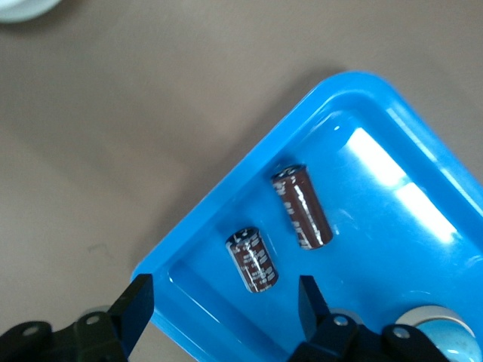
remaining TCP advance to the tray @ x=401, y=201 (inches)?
2.9 in
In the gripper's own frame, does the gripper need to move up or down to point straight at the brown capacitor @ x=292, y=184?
up
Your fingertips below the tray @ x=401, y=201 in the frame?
yes
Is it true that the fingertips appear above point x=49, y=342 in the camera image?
yes
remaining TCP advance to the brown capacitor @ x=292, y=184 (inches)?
2.0 in
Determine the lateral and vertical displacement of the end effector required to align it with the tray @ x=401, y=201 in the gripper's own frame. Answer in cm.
right 13.7 cm / up 4.2 cm
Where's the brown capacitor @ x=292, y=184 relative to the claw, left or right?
right
